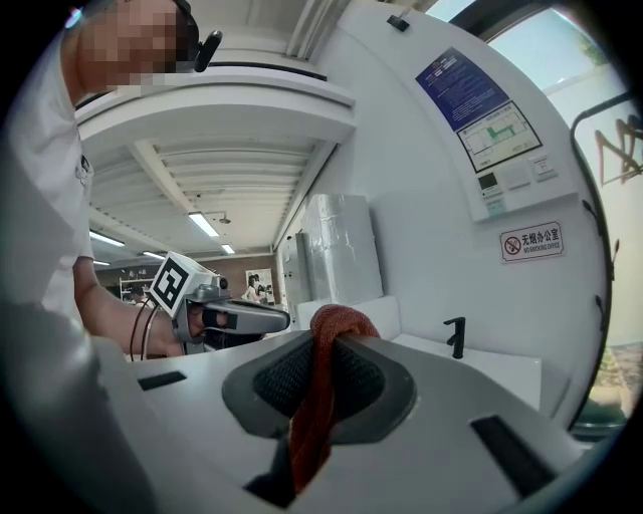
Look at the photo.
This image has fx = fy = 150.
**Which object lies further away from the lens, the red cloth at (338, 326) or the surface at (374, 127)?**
surface at (374, 127)

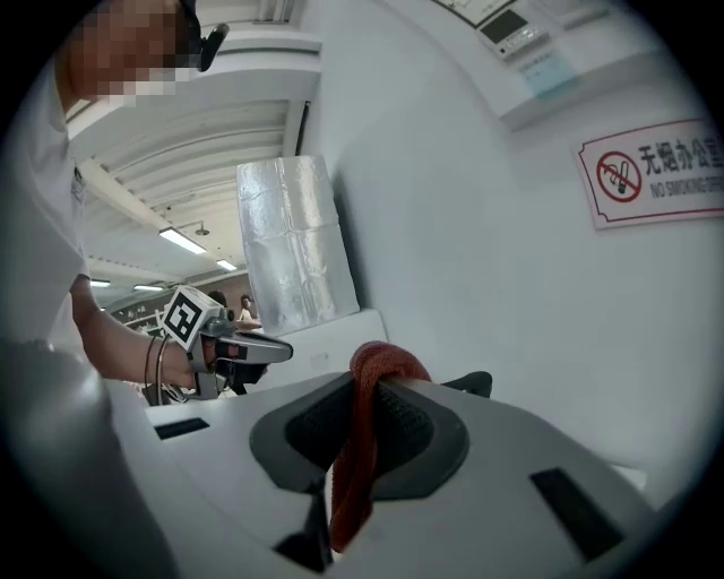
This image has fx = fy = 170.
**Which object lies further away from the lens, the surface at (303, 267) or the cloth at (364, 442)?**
surface at (303, 267)

